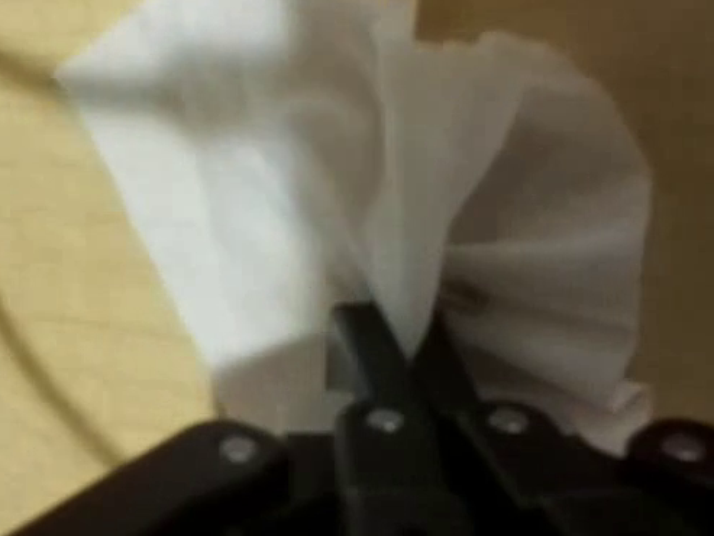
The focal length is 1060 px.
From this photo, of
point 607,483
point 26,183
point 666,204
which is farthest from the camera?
point 26,183

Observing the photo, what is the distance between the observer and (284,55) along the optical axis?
0.16 metres

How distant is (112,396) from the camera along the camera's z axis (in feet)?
0.70

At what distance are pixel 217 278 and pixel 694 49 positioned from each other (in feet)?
0.26

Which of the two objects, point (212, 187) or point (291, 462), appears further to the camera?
point (212, 187)

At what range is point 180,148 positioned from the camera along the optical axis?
0.17 m

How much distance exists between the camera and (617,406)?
15.9cm

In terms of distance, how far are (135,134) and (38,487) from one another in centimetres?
10.0

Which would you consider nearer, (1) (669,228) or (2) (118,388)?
(1) (669,228)

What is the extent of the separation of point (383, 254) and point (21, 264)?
0.309 ft

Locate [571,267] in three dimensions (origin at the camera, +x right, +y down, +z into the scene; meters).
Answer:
(0.029, 0.000, 0.151)

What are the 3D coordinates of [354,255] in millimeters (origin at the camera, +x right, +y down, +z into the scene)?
(-1, -2, 160)

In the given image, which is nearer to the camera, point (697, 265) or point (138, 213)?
point (697, 265)

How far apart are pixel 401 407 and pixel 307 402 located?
4.3 centimetres

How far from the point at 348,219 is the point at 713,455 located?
59 mm

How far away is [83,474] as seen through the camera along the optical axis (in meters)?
0.23

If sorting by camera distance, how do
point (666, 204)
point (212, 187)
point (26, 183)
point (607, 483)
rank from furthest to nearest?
point (26, 183) > point (212, 187) > point (666, 204) > point (607, 483)

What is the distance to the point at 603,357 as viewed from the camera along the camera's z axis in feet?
0.51

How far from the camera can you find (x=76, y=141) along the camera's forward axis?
195 mm

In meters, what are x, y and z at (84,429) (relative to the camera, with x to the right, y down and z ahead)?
(-0.058, 0.035, 0.221)

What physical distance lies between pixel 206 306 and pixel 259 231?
0.069ft

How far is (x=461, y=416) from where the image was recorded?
13.4 centimetres

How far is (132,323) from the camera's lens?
204mm
